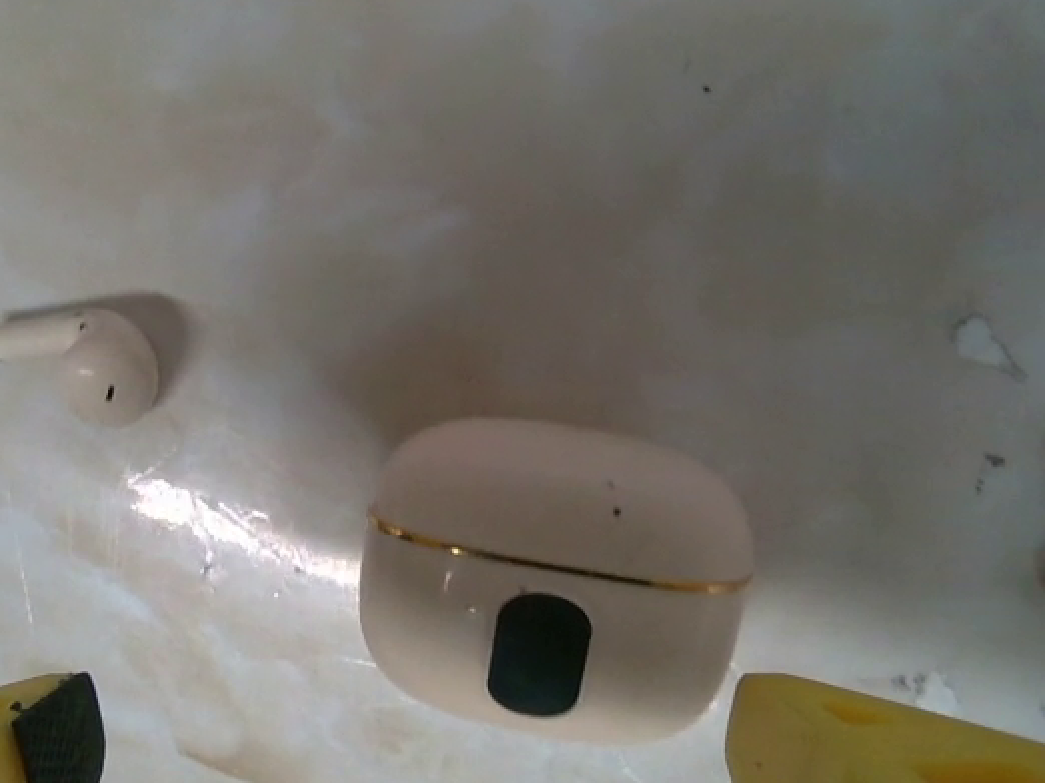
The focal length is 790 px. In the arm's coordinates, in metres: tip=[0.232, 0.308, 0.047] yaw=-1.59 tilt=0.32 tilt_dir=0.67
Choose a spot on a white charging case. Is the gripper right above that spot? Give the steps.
White charging case: at (557, 571)
Spot straight below the gripper: (436, 650)
Error right in the image ≈ 0.016 m
Error up in the image ≈ 0.013 m
Image right, in the arm's axes = (cos(yaw), sin(yaw)) = (cos(-1.59), sin(-1.59)) = (-0.019, -1.000)
Image up, in the arm's axes = (-sin(yaw), cos(yaw)) = (1.000, -0.019)
Move = error right × image right + error up × image up = 0.016 × (-0.019, -1.000) + 0.013 × (1.000, -0.019) = (0.013, -0.016) m
New position = tip + move = (0.232, 0.308) + (0.013, -0.016) = (0.245, 0.292) m
Distance to move = √(0.013² + (-0.016)²) = 0.021 m
Lined up (within 0.02 m)? 0.021 ≥ 0.02, so no
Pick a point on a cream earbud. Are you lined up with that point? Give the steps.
Cream earbud: at (109, 355)
Spot straight below the gripper: (436, 650)
Error right in the image ≈ -0.055 m
Error up in the image ≈ 0.038 m
Image right, in the arm's axes = (cos(yaw), sin(yaw)) = (cos(-1.59), sin(-1.59)) = (-0.019, -1.000)
Image up, in the arm's axes = (-sin(yaw), cos(yaw)) = (1.000, -0.019)
Move = error right × image right + error up × image up = -0.055 × (-0.019, -1.000) + 0.038 × (1.000, -0.019) = (0.039, 0.054) m
New position = tip + move = (0.232, 0.308) + (0.039, 0.054) = (0.271, 0.362) m
Distance to move = √(0.039² + 0.054²) = 0.067 m
Lined up (within 0.02 m)? 0.067 ≥ 0.02, so no
